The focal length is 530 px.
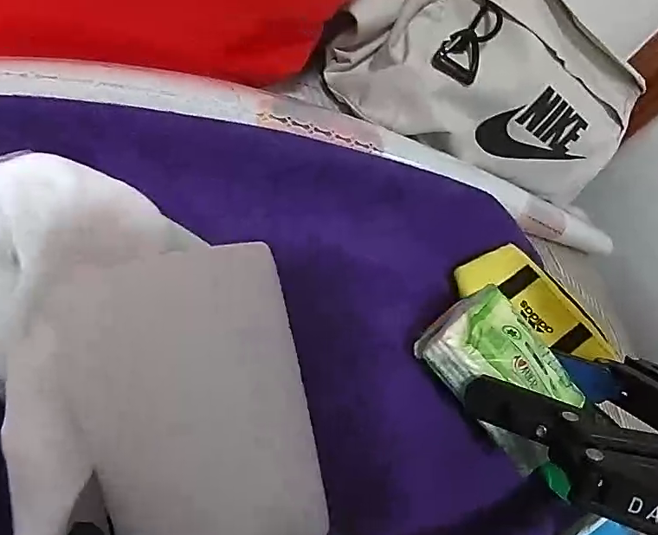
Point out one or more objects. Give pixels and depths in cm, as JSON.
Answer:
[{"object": "white foam block", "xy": [190, 423], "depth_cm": 10.6}]

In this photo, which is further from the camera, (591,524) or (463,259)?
(463,259)

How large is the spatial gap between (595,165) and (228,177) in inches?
15.20

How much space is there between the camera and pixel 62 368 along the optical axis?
3.99 inches

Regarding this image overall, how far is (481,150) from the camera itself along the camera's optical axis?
1.262ft

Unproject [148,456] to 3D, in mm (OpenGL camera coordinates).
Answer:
(-37, -39, -101)

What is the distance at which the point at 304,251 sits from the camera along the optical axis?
0.26 metres

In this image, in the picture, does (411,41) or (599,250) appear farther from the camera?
(599,250)

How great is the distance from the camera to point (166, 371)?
0.11 metres

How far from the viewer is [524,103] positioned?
37.0 centimetres

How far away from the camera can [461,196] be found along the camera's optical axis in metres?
0.34

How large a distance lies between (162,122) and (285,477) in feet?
0.52

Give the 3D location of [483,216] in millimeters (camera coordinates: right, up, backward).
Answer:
(103, 37, -346)

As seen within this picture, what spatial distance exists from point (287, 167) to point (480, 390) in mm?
134

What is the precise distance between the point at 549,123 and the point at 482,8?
0.11 metres

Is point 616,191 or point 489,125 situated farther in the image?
point 616,191

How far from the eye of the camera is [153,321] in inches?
4.29

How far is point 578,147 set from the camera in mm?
431
